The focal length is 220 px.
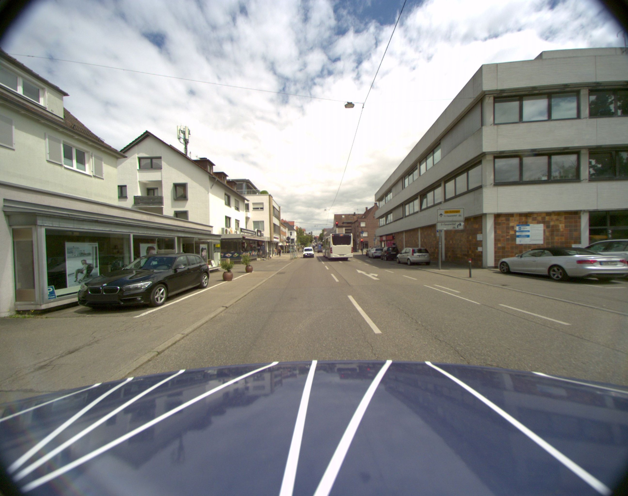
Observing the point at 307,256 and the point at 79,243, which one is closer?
the point at 79,243

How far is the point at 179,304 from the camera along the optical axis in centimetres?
683

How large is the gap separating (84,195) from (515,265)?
2348 centimetres

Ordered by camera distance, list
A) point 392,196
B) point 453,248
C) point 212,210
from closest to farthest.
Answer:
point 453,248
point 212,210
point 392,196

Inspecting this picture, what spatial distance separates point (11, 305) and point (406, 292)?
10.8 metres

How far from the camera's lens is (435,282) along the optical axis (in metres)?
10.3

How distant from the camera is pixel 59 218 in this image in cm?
626

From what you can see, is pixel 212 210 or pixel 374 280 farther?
pixel 212 210

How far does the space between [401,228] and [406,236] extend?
123 cm

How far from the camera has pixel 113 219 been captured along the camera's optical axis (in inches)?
312

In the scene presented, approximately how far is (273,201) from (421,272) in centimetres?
3077

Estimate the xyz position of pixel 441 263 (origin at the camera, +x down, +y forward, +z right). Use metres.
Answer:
(1.14, 19.61, 11.22)

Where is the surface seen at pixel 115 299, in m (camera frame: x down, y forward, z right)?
(1.18, 5.24, -4.76)

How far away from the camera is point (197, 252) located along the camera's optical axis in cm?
1545

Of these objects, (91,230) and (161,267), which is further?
(161,267)

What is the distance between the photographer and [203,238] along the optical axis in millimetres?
12938

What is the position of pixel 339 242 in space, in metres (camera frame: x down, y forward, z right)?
(-0.90, 23.46, 2.58)

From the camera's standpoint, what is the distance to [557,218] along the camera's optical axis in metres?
13.4

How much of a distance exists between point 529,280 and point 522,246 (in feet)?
16.0

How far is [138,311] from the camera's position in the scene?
5.56 meters

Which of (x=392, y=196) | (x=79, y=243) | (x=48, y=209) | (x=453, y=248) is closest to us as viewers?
(x=48, y=209)

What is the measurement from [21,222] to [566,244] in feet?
76.7

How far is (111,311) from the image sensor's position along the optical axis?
5.32m
